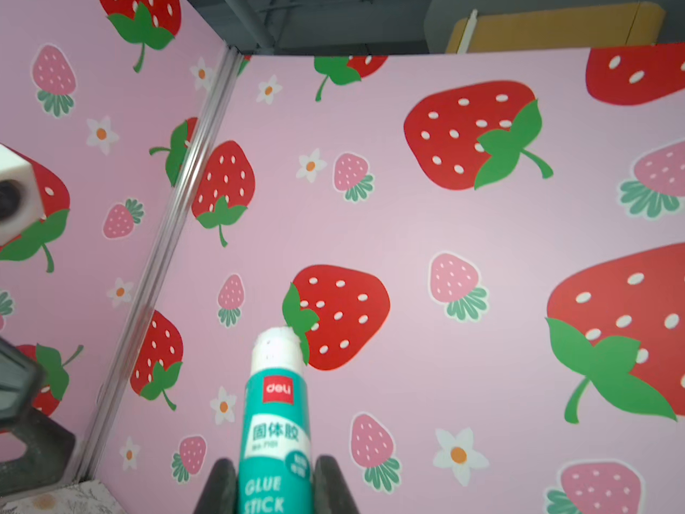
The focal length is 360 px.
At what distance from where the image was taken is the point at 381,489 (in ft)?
1.703

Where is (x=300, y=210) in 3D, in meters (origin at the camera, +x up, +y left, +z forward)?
(0.081, 0.084, 0.683)

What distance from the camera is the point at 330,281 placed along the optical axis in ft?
2.057

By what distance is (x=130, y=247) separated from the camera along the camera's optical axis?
2.316 ft

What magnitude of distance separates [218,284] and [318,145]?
1.068 feet

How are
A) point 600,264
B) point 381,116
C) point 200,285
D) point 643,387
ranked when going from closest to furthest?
point 643,387 → point 600,264 → point 381,116 → point 200,285

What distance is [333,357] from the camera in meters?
0.592

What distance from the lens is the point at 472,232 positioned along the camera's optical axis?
567 millimetres

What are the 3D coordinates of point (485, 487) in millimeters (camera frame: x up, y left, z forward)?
(-268, -172, 482)

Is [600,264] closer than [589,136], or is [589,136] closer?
[600,264]

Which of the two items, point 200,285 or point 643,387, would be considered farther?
point 200,285

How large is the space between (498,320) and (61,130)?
0.733 metres

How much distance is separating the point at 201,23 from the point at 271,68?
16.9cm

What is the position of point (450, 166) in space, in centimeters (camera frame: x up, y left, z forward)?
(12.8, -15.7, 60.4)

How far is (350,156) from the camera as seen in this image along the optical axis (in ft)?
2.211

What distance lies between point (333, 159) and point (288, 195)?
104 millimetres

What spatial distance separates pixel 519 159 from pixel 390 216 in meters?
0.186

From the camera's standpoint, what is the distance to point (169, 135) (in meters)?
0.735

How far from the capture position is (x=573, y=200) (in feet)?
1.751

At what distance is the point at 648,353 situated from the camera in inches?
18.46

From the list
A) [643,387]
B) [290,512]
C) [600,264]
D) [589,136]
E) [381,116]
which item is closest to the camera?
[290,512]

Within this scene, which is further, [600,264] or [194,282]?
[194,282]

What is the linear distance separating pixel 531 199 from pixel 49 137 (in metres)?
0.745
